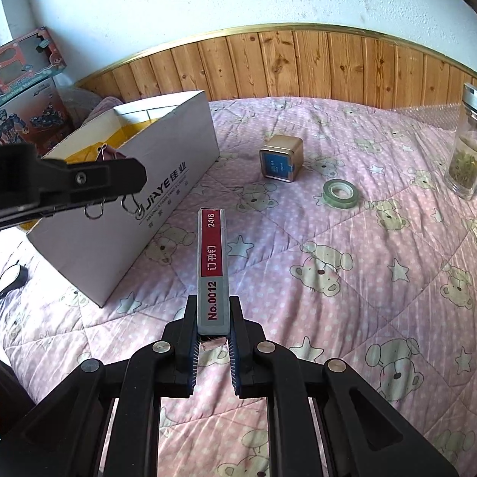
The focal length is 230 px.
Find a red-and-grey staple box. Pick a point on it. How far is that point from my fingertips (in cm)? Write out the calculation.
Where the fingertips would meet: pixel (214, 306), depth ≈ 12.9 cm
Red-and-grey staple box: pixel (212, 266), depth ≈ 10.8 cm
Forward = object depth - fingertip depth = 10.8 - 12.9 = -2.1 cm
Right of the fingertips ≈ -0.1 cm
Down from the fingertips ≈ -2.5 cm
Distance = √(forward² + right² + down²) = √((-2.1)² + (-0.1)² + (-2.5)²) = 3.3 cm
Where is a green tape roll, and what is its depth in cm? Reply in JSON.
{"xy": [341, 192], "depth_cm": 26.4}
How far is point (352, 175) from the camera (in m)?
0.28
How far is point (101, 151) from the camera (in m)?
0.11
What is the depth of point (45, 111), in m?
0.65
